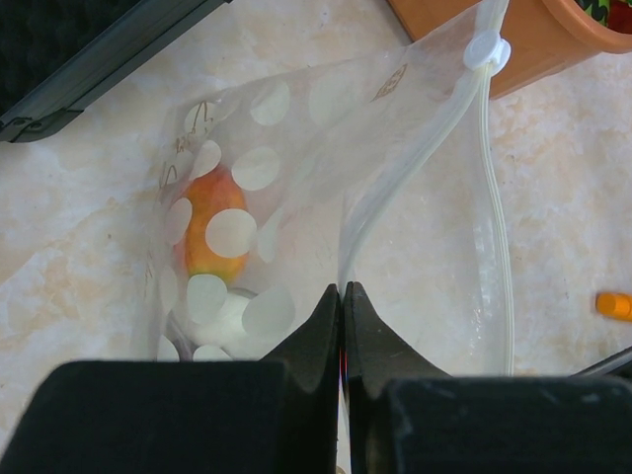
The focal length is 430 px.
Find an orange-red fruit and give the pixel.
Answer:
(200,222)

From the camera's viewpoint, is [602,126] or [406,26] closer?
[406,26]

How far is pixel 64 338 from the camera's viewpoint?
0.304m

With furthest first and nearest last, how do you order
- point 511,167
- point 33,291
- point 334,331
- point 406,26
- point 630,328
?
1. point 630,328
2. point 511,167
3. point 406,26
4. point 33,291
5. point 334,331

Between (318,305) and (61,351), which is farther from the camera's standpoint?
(61,351)

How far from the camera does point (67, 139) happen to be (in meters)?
0.317

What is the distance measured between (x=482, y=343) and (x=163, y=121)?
13.81 inches

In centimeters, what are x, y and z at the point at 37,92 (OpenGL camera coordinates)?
(-14.5, 7.5, -23.1)

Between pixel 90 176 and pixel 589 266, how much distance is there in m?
0.506

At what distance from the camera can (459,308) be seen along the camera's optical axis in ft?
1.337

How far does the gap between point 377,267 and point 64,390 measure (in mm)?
360

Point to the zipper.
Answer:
[496, 197]

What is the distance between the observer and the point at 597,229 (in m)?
0.478

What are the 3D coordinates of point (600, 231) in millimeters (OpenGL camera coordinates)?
(337, 6, -479)

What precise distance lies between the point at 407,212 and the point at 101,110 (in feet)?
0.873

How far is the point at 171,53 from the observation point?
346 millimetres

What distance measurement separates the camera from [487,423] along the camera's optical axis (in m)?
0.030

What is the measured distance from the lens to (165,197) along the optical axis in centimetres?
32.2

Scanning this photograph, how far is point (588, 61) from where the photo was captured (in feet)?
1.644
